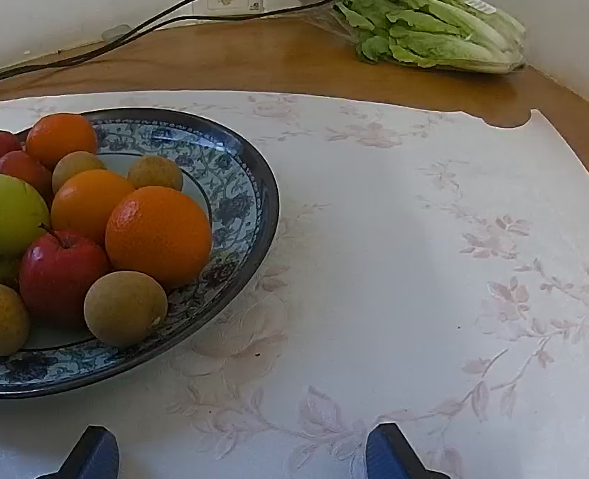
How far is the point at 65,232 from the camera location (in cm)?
13.2

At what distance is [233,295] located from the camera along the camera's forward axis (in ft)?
0.43

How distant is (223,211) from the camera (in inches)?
7.16

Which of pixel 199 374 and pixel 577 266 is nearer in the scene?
pixel 199 374

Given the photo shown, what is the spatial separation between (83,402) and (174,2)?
50.1 cm

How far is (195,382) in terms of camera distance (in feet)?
0.42

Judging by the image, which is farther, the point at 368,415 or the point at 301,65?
the point at 301,65

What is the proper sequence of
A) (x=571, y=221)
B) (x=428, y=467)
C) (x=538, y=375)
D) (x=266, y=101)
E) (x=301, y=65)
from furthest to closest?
(x=301, y=65) → (x=266, y=101) → (x=571, y=221) → (x=538, y=375) → (x=428, y=467)

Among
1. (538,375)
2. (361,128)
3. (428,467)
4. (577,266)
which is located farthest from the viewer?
(361,128)

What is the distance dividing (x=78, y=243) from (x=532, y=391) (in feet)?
0.53

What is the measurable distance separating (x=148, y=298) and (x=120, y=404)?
0.115 feet

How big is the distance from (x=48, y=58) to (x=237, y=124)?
32.2 cm

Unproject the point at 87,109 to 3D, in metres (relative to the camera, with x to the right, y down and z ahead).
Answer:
(-0.147, -0.103, 0.289)

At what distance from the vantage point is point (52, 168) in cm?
17.5

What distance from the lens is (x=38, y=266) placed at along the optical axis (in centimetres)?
12.0

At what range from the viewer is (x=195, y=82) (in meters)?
0.33

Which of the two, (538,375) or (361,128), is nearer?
(538,375)

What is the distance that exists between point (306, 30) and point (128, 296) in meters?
0.45

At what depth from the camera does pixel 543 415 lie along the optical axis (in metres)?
0.12

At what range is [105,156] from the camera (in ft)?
0.70

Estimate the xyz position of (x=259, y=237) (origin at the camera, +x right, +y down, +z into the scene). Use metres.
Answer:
(-0.012, -0.001, 0.156)

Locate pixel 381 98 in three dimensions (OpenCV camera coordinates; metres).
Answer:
(0.070, -0.112, 0.329)

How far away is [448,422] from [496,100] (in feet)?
1.14
